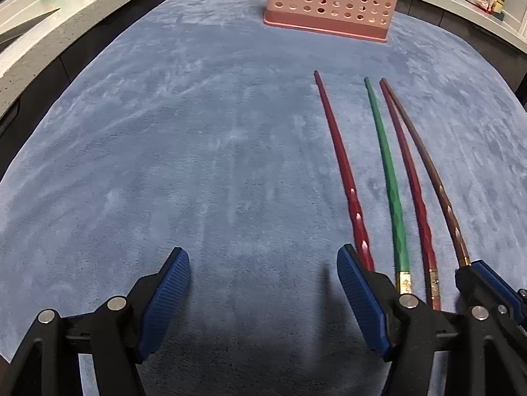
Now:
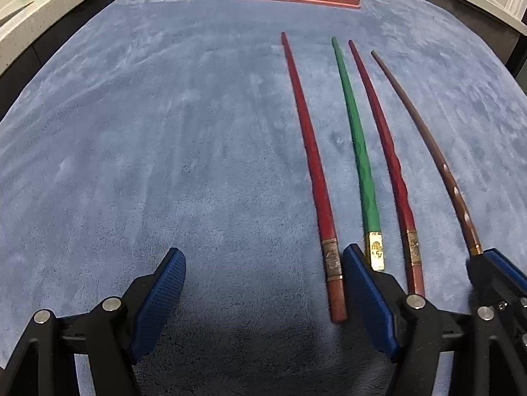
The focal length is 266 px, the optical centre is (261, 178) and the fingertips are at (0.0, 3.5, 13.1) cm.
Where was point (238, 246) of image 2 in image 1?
[292, 283]
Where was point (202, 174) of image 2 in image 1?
[257, 216]
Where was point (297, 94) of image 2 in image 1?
[336, 139]
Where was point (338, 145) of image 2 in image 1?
[375, 191]
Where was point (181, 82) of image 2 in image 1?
[228, 119]
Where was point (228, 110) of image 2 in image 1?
[277, 152]
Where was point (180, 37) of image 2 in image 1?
[221, 68]
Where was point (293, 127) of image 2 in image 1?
[336, 173]
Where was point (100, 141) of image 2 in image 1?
[151, 176]
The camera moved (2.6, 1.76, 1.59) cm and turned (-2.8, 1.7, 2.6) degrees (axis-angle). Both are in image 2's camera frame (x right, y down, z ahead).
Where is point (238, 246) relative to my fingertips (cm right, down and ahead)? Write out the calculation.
Same point in image 1: (292, 283)
Lens distortion: small
With the camera's turn undone = (292, 283) rotated by (2.8, -1.7, -2.6) degrees = (288, 267)
Shift in x = 288 - 238 = 50 px
Pixels from centre = 288 - 261 = 27 px
Depth = (focal length * move right - pixels from centre * move ahead) / shift = (266 * 2.6 - 27 * 1.59) / 50 = (691.6 - 42.93) / 50 = 648.67 / 50 = 13.0 cm
Right of the camera = (x - centre x) * depth / focal length = (238 - 261) * 13.0 / 266 = -1.1 cm
Down from the camera = (y - centre y) * depth / focal length = (246 - 178) * 13.0 / 266 = 3.3 cm
From the fingertips = (right, down, depth) - fingertips = (-1.1, 3.3, 13.0) - (0.0, 3.5, 13.1) = (-1.1, -0.2, -0.1) cm
Between the fingers? yes
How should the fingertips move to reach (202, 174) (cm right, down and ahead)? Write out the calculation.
Same point in image 1: (257, 216)
Lens distortion: small
With the camera's turn undone = (257, 216) rotated by (2.8, -1.7, -2.6) degrees = (251, 203)
Shift in x = 251 - 202 = 49 px
Pixels from centre = 251 - 261 = -10 px
Depth = (focal length * move right - pixels from centre * move ahead) / shift = (266 * 2.6 - (-10) * 1.59) / 49 = (691.6 - (-15.9)) / 49 = 707.5 / 49 = 14.4 cm
Right of the camera = (x - centre x) * depth / focal length = (202 - 261) * 14.4 / 266 = -3.2 cm
Down from the camera = (y - centre y) * depth / focal length = (174 - 178) * 14.4 / 266 = -0.2 cm
From the fingertips = (right, down, depth) - fingertips = (-3.2, -0.2, 14.4) - (0.0, 3.5, 13.1) = (-3.2, -3.7, 1.3) cm
Between the fingers? no
